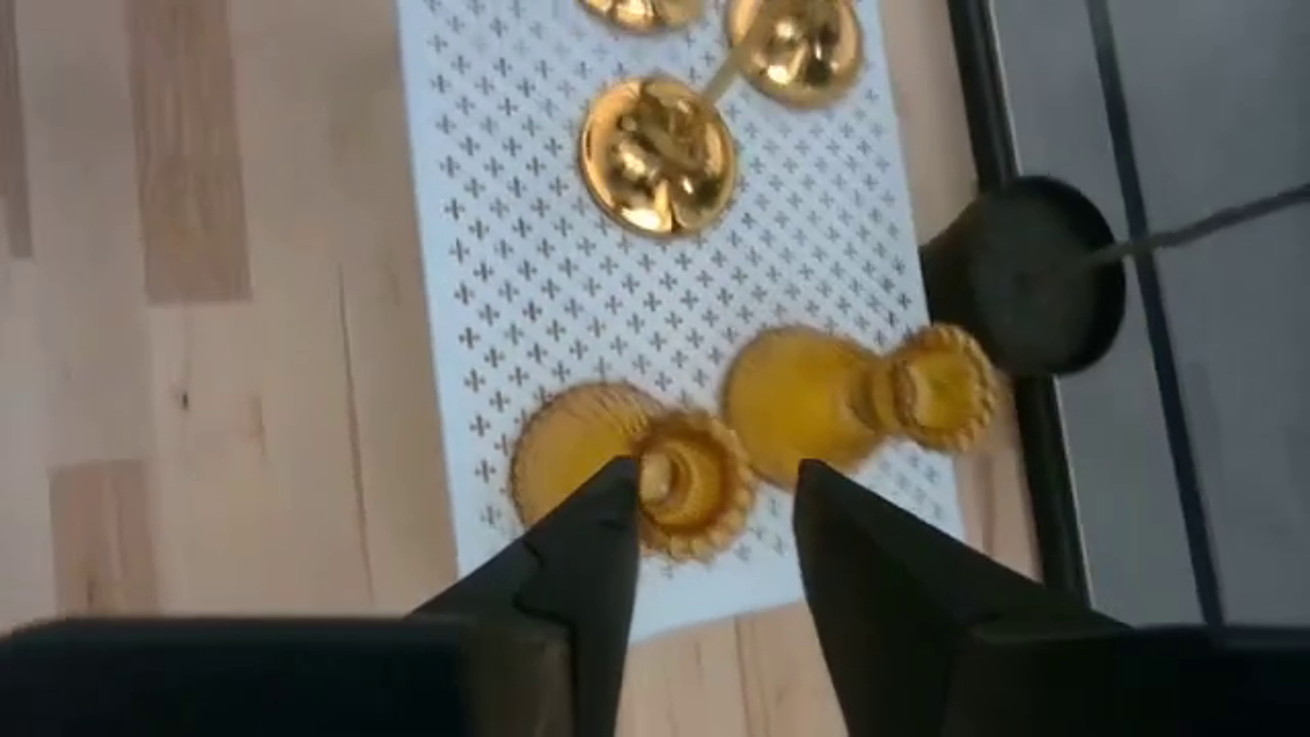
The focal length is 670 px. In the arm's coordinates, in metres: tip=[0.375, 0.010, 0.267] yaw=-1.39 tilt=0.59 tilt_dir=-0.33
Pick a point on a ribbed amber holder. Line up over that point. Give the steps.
Ribbed amber holder: pixel (602, 420)
Spot straight below the gripper: (521, 474)
Offset right in the image ≈ 0.009 m
Offset up in the image ≈ 0.019 m
Image right, in the arm's axes = (cos(yaw), sin(yaw)) = (cos(-1.39), sin(-1.39)) = (0.180, -0.984)
Image up, in the arm's axes = (-sin(yaw), cos(yaw)) = (0.984, 0.180)
Move = offset right · image right + offset up · image up = 0.009 · (0.180, -0.984) + 0.019 · (0.984, 0.180) = (0.020, -0.005) m
Goal = tip + move = (0.375, 0.010) + (0.020, -0.005) = (0.395, 0.005) m
Length of the move = √(0.020² + (-0.005)²) = 0.021 m
Lined up before the move (within 0.02 m)? 0.021 ≥ 0.02, so no
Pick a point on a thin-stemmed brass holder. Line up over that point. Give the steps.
Thin-stemmed brass holder: pixel (807, 58)
Spot straight below the gripper: (521, 474)
Offset right in the image ≈ 0.099 m
Offset up in the image ≈ 0.178 m
Image right, in the arm's axes = (cos(yaw), sin(yaw)) = (cos(-1.39), sin(-1.39)) = (0.180, -0.984)
Image up, in the arm's axes = (-sin(yaw), cos(yaw)) = (0.984, 0.180)
Move = offset right · image right + offset up · image up = 0.099 · (0.180, -0.984) + 0.178 · (0.984, 0.180) = (0.193, -0.065) m
Goal = tip + move = (0.375, 0.010) + (0.193, -0.065) = (0.568, -0.055) m
Length of the move = √(0.193² + (-0.065)²) = 0.204 m
Lined up before the move (within 0.02 m)? 0.204 ≥ 0.02, so no
